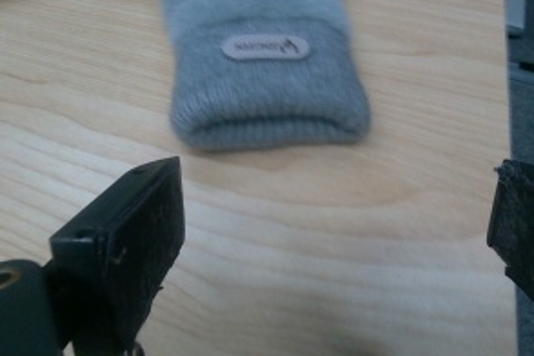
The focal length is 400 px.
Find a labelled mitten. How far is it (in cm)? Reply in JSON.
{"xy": [264, 46], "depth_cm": 16.9}
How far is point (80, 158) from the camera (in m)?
0.17
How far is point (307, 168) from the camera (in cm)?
17.6
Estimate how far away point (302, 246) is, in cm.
15.3
